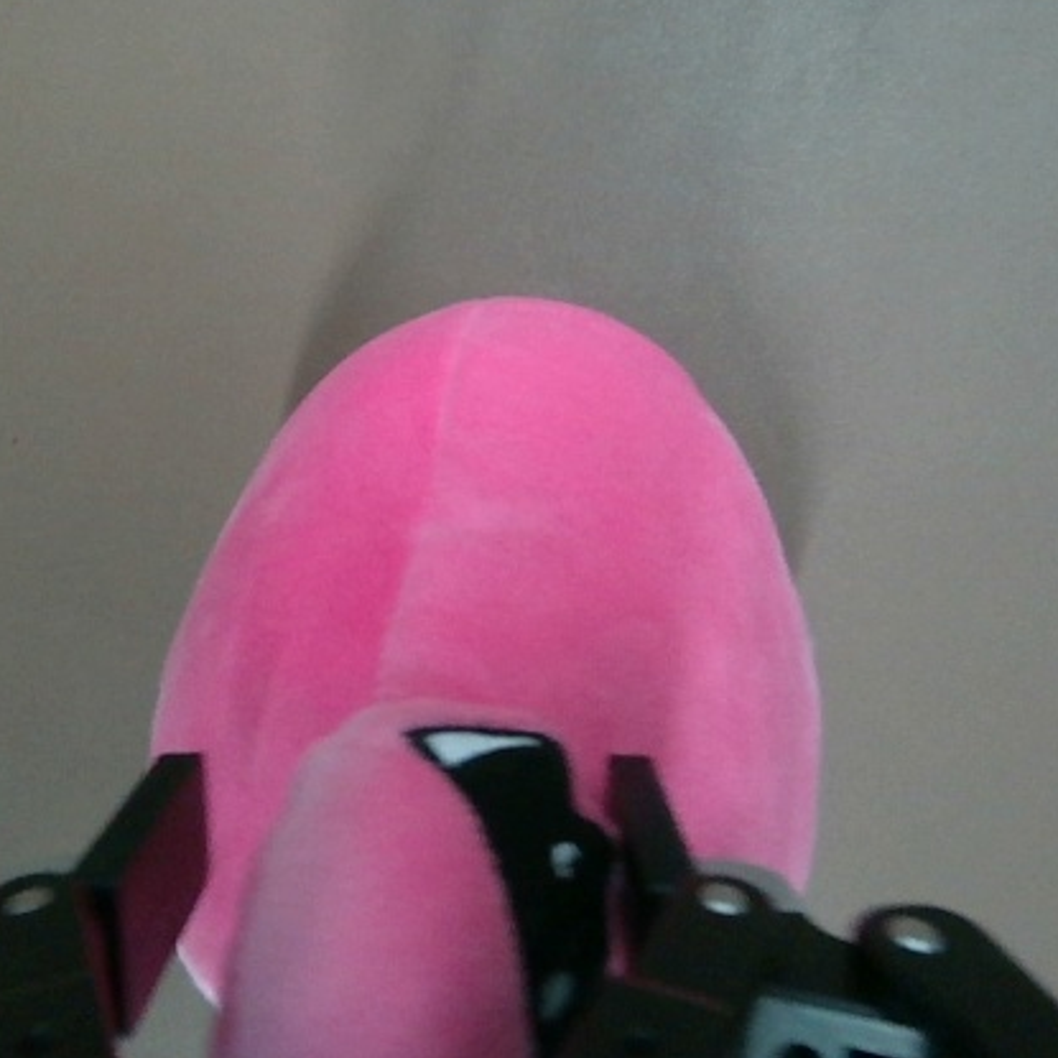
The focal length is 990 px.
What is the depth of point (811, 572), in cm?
27.5
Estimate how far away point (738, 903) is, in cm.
11.1
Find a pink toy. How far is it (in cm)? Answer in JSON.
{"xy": [498, 572], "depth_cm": 16.0}
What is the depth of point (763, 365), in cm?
26.7
